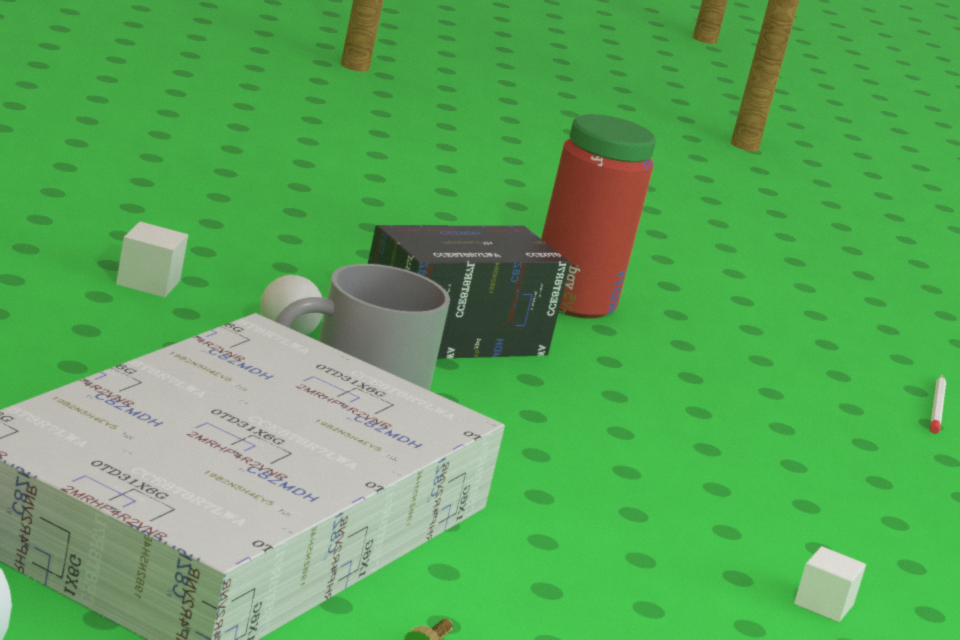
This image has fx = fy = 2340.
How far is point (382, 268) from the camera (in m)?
1.52
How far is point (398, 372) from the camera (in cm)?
147.4
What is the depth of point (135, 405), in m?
1.30
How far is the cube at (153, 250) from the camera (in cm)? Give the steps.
Actual span ~ 4.6 cm
Opposite edges: (143, 291), (160, 227)
Apparent span = sqrt((160 - 143)**2 + (291 - 227)**2) = 66 px
Distance from the camera = focal length * actual span / apparent span = 2340 * 4.6 / 66 = 163.1 cm
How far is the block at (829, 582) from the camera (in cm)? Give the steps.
Actual span ~ 3.8 cm
Opposite edges: (818, 613), (841, 554)
Apparent span = sqrt((841 - 818)**2 + (613 - 554)**2) = 63 px
Distance from the camera = focal length * actual span / apparent span = 2340 * 3.8 / 63 = 141.1 cm
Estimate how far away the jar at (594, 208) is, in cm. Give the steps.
Actual span ~ 14.9 cm
Opposite edges: (568, 315), (617, 118)
Apparent span = sqrt((617 - 568)**2 + (315 - 118)**2) = 203 px
Distance from the camera = focal length * actual span / apparent span = 2340 * 14.9 / 203 = 171.8 cm
